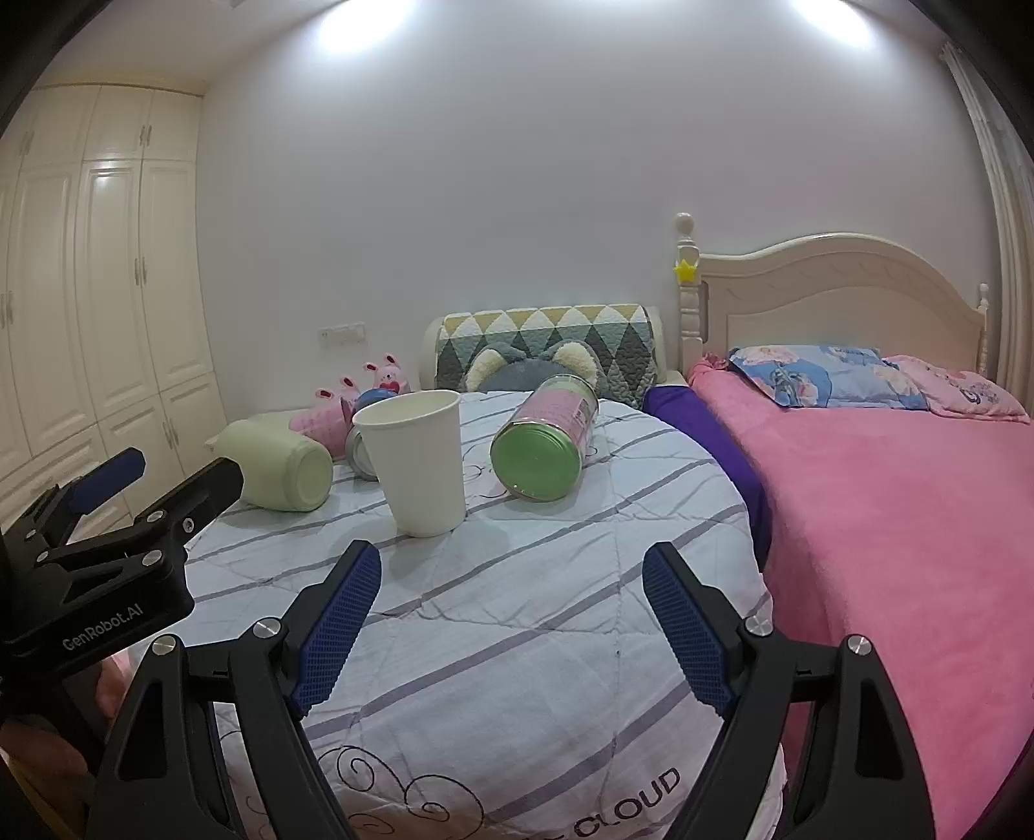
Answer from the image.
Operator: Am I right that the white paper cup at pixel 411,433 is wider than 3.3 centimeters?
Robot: yes
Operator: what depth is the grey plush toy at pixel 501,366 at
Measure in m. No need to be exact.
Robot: roughly 1.09 meters
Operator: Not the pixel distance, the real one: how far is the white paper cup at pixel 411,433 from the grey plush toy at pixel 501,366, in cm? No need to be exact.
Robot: roughly 88 centimeters
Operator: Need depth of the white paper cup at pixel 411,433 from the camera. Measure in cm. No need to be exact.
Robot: roughly 23 centimeters
